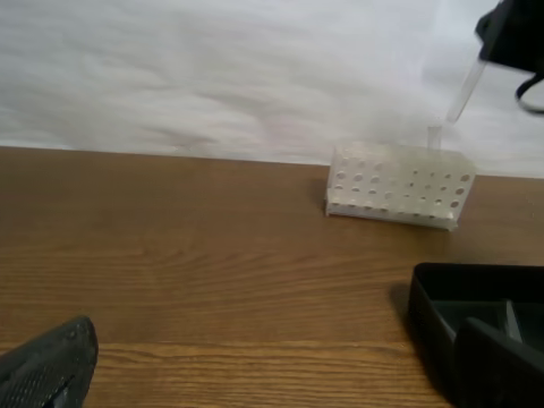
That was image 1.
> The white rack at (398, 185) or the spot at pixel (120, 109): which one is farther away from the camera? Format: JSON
{"estimate": "spot at pixel (120, 109)"}
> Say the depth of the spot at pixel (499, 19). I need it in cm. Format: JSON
{"estimate_cm": 28.9}
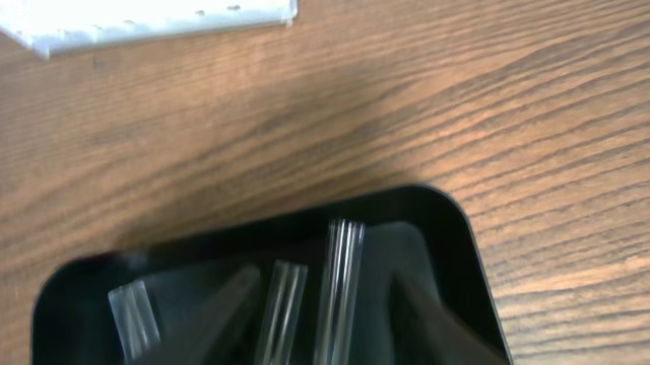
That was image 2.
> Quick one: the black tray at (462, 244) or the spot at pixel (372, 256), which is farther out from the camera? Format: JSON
{"estimate": "spot at pixel (372, 256)"}
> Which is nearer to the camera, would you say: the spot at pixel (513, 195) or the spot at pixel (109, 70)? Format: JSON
{"estimate": "spot at pixel (513, 195)"}
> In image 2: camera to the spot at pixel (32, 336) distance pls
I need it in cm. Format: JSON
{"estimate_cm": 13.8}
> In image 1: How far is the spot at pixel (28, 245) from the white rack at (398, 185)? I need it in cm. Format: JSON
{"estimate_cm": 44.4}
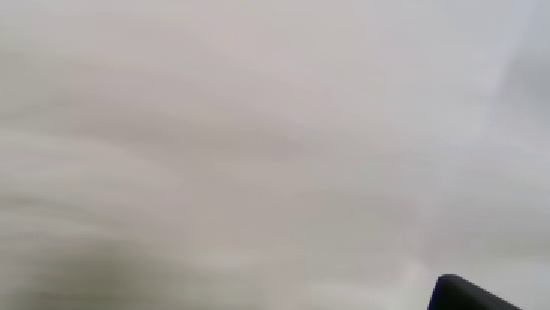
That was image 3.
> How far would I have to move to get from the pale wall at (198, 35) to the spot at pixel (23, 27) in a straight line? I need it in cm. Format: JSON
{"estimate_cm": 7.1}
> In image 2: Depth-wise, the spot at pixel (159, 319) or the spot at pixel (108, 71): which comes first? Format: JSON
{"estimate": "spot at pixel (159, 319)"}
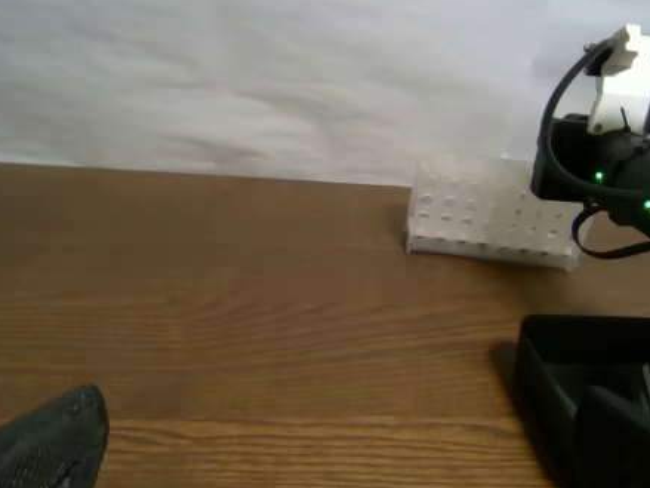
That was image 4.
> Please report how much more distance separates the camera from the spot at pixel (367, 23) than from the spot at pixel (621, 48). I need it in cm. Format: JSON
{"estimate_cm": 20.0}
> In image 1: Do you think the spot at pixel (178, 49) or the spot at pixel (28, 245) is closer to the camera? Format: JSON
{"estimate": "spot at pixel (28, 245)"}
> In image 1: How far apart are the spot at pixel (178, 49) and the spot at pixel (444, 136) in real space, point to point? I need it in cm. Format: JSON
{"estimate_cm": 46.3}
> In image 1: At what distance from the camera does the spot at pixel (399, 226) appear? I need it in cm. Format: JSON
{"estimate_cm": 50.0}
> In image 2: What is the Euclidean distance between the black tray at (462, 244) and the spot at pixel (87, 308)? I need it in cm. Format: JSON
{"estimate_cm": 17.7}
